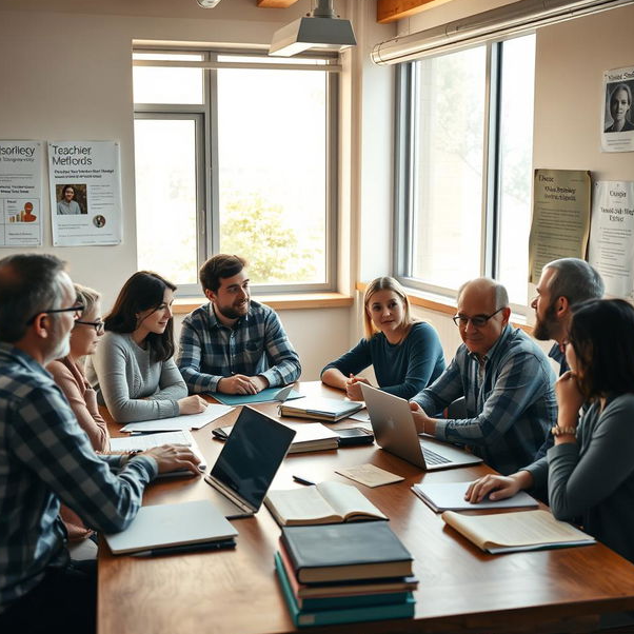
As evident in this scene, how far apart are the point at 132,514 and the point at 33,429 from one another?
1.16 ft

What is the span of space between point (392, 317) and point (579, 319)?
1.61 meters

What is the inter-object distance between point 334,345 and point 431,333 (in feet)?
7.69

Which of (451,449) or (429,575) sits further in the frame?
(451,449)

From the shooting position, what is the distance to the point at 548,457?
2285 millimetres

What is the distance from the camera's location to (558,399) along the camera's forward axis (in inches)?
94.0

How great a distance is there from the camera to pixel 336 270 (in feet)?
20.6

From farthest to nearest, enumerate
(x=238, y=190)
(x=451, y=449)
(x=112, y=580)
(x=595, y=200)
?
(x=238, y=190), (x=595, y=200), (x=451, y=449), (x=112, y=580)

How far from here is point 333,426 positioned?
3101 mm

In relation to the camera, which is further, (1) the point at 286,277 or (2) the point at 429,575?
(1) the point at 286,277

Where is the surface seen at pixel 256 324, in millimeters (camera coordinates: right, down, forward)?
(-284, 37, 4123)

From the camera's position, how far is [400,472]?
8.41ft

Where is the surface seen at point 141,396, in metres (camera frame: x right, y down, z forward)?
(-0.70, 0.32, 3.52)

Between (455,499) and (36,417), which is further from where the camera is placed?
(455,499)

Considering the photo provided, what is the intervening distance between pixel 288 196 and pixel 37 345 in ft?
13.8

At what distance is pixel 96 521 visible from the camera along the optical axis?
2.01 metres

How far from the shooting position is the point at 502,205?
4.85 meters

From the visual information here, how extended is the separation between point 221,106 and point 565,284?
136 inches

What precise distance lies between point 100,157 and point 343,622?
14.0 feet

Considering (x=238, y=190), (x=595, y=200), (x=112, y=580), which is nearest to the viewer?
(x=112, y=580)

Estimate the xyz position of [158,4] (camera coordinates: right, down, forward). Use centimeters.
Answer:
(-97, -191, 538)

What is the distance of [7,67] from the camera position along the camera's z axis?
5.17 meters

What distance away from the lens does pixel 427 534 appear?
6.84 ft
